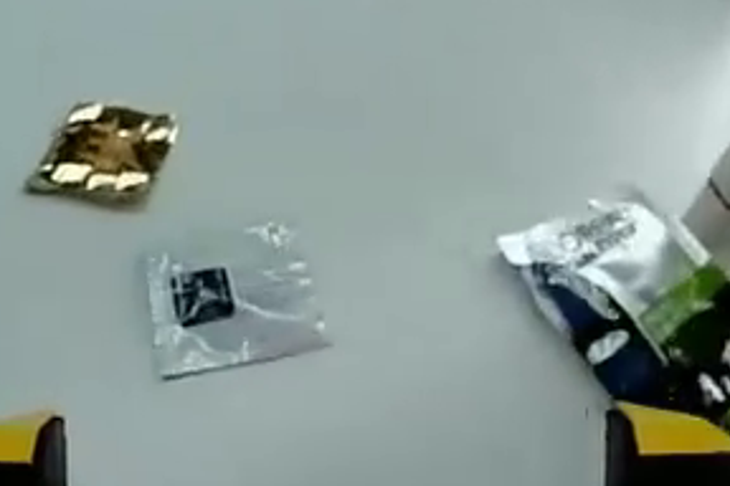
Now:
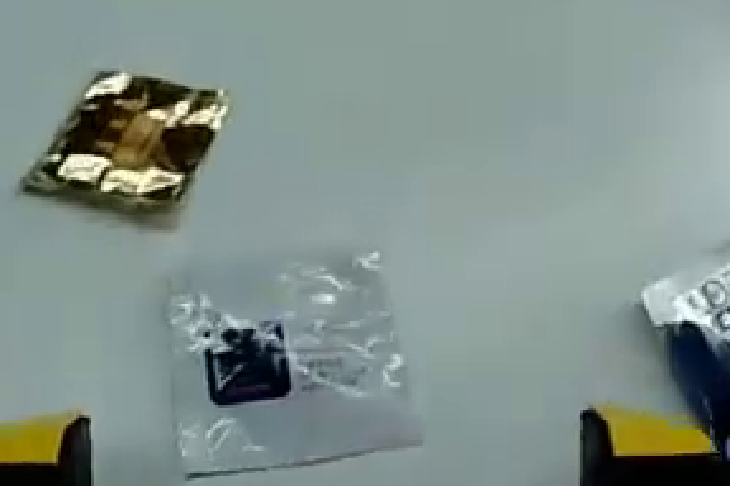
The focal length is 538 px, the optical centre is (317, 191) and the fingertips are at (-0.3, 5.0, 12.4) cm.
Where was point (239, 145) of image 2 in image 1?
[189, 152]
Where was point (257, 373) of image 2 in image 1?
[209, 303]
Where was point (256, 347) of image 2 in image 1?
[208, 286]
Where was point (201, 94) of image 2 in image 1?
[158, 118]
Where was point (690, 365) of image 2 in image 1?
[548, 295]
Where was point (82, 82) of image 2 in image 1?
[63, 112]
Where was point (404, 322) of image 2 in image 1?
[317, 270]
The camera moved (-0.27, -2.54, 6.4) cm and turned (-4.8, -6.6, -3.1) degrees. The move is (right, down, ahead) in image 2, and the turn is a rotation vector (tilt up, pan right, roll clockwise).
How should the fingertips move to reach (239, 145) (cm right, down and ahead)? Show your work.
In image 1: (189, 152)
Lens distortion: small
Corrected for the turn = (189, 152) rotated by (4.8, 6.6, 3.1) degrees = (256, 102)
Disparity in y = 102 - 145 = -43 px
Pixels from centre = 102 - 191 = -89 px
Depth = (focal length · move down - pixels from centre · move ahead) / disparity = (538 · (-2.54) - (-89) · 6.4) / (-43) = (-1366.52 - (-569.6)) / (-43) = -796.92 / (-43) = 18.5 cm
Right of the camera = (x - centre x) · depth / focal length = (239 - 317) · 18.5 / 538 = -2.7 cm
Down from the camera = (y - centre y) · depth / focal length = (145 - 191) · 18.5 / 538 = -1.6 cm
Offset = (right, down, depth) - fingertips = (-2.7, -1.6, 18.5) - (-0.3, 5.0, 12.4) = (-2.4, -6.6, 6.1) cm
Between the fingers? no
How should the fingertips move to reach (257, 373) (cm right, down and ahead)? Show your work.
In image 1: (209, 303)
Lens distortion: small
Corrected for the turn = (209, 303) rotated by (4.8, 6.6, 3.1) degrees = (269, 251)
Disparity in y = 251 - 373 = -122 px
Pixels from centre = 251 - 191 = 60 px
Depth = (focal length · move down - pixels from centre · move ahead) / disparity = (538 · (-2.54) - 60 · 6.4) / (-122) = (-1366.52 - 384) / (-122) = -1750.52 / (-122) = 14.3 cm
Right of the camera ≈ -1.7 cm
Down from the camera ≈ 5.1 cm
Offset = (right, down, depth) - fingertips = (-1.7, 5.1, 14.3) - (-0.3, 5.0, 12.4) = (-1.4, 0.1, 1.9) cm
Between the fingers? no
